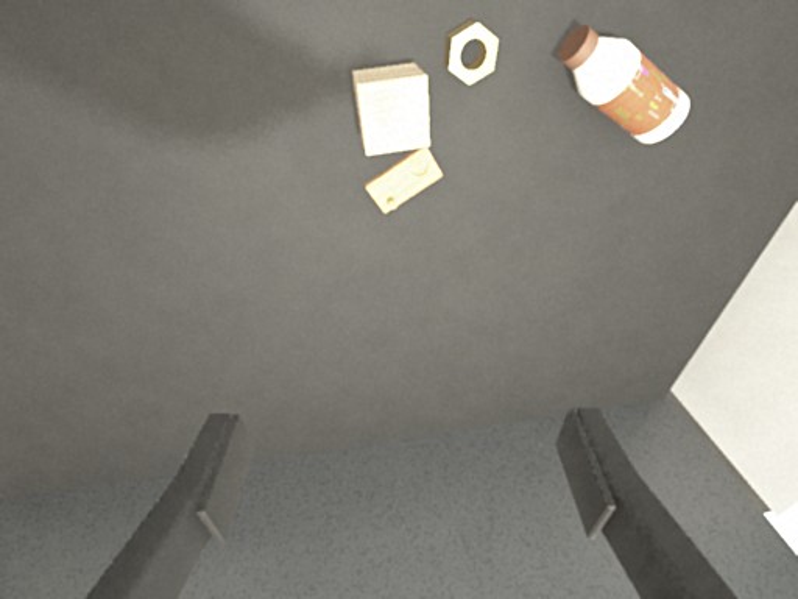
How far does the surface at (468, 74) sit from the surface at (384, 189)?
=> 12.9 centimetres.
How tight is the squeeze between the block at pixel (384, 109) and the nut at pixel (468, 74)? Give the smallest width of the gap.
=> 2.7 centimetres.
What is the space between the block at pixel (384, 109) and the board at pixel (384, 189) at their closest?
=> 1.8 centimetres.
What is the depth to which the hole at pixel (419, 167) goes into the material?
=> 0.5 centimetres.
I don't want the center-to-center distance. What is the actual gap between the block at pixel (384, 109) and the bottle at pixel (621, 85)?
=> 12.4 centimetres.
